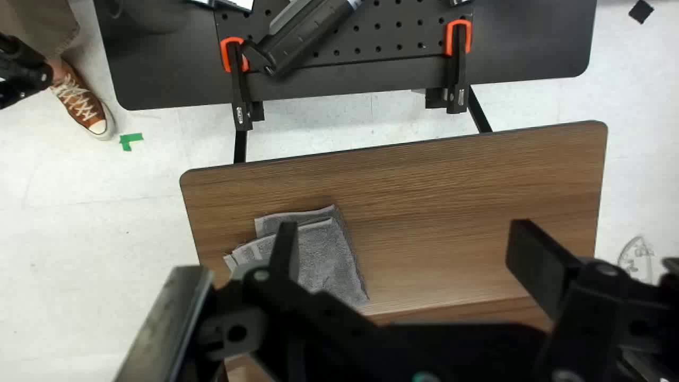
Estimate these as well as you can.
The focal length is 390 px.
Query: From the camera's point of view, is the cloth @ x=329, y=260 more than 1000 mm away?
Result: no
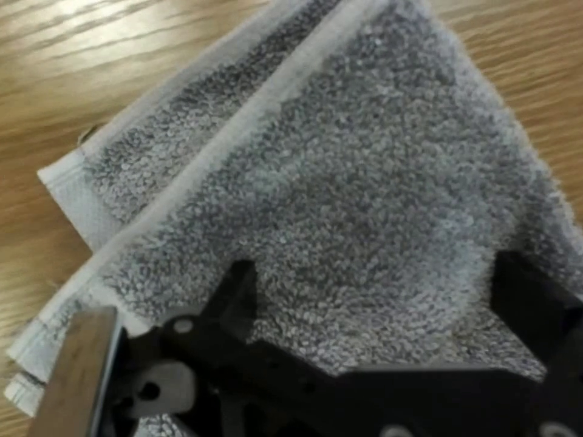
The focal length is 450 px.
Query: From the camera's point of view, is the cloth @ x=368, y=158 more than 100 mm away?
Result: yes
